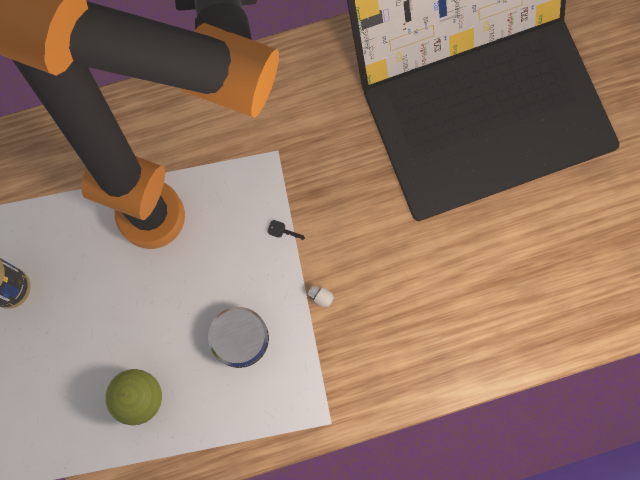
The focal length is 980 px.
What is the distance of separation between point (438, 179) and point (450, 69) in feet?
0.576

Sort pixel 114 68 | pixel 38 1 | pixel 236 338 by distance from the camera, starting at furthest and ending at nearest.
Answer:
pixel 236 338 > pixel 114 68 > pixel 38 1

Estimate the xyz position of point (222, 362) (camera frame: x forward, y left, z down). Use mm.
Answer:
(1385, 138, 174)

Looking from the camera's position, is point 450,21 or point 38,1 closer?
point 38,1

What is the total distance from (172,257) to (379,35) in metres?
0.444

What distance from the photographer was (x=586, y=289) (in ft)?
4.667

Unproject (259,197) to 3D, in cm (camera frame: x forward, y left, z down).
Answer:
(146.5, 9.1, -6.4)

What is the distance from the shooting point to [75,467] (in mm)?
1386

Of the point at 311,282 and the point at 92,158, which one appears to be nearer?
the point at 92,158

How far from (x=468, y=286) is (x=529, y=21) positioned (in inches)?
16.32

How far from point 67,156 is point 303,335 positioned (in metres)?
0.454

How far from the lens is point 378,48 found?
56.01 inches

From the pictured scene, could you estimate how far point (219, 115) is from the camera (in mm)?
1496

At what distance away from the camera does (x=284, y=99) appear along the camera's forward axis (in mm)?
1498

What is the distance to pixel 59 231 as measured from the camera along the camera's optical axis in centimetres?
146.2

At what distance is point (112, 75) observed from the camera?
7.154ft

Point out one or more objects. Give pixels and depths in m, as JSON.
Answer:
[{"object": "plug", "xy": [321, 296], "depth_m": 1.405}, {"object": "key", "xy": [281, 230], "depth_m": 1.449}]

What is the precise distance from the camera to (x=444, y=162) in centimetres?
145.7
